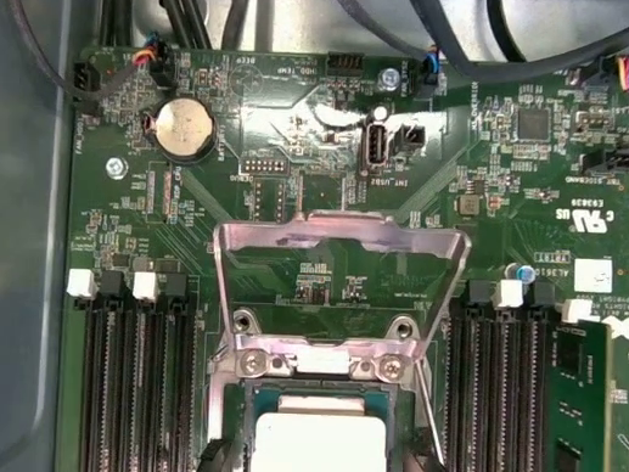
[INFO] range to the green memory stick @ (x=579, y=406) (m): 0.147
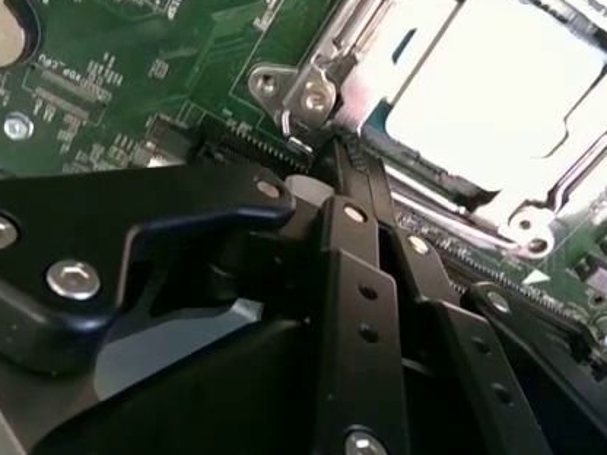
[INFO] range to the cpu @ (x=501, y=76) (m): 0.140
